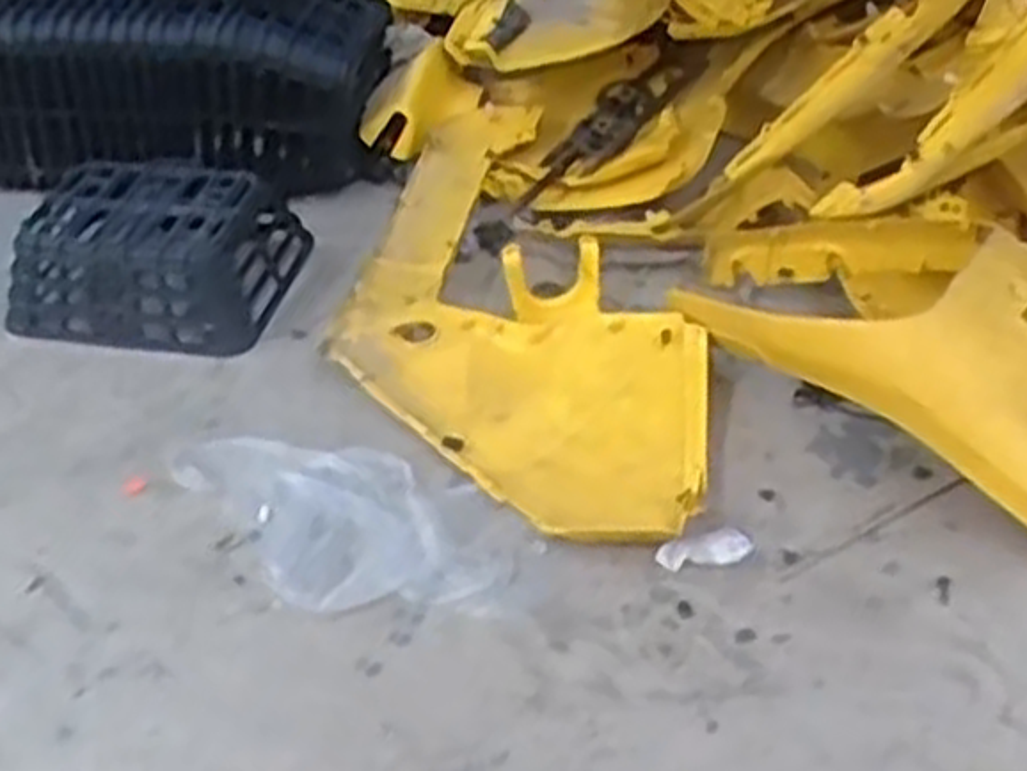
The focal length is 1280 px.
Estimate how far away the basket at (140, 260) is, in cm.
153.2
